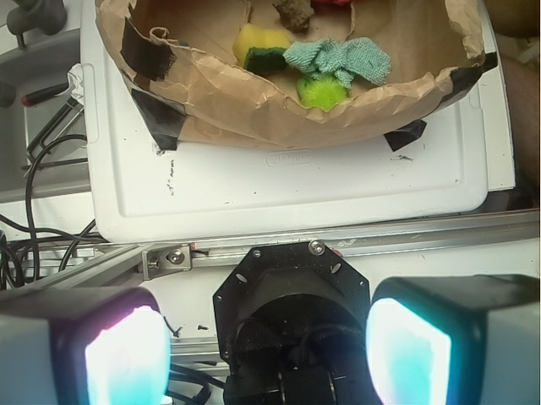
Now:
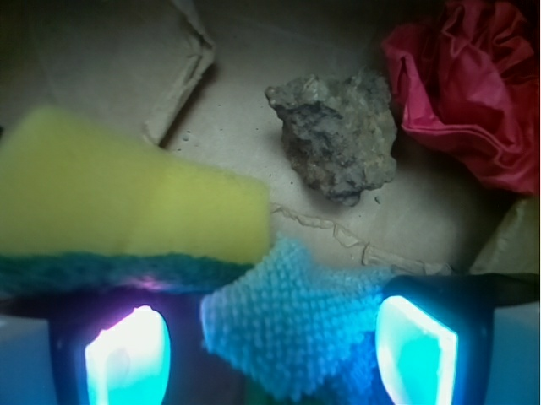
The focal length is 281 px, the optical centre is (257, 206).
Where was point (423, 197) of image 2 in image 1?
[332, 21]
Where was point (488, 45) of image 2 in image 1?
out of view
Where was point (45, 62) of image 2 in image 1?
[196, 24]
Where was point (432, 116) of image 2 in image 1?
out of view
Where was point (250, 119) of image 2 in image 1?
[268, 18]
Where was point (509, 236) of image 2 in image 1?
[354, 16]
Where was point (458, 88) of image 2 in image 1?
out of view
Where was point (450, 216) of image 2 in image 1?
[344, 24]
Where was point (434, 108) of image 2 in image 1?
out of view
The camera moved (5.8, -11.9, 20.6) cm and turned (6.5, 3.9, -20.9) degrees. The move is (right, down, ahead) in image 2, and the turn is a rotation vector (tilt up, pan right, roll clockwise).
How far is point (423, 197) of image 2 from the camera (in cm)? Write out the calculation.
Match in image 1: (332, 21)
Lens distortion: too large to triangulate
Depth by eye ≈ 9.6 cm
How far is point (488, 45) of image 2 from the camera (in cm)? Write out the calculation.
Match in image 1: out of view, so can't triangulate
Depth by eye ≈ 5.8 cm
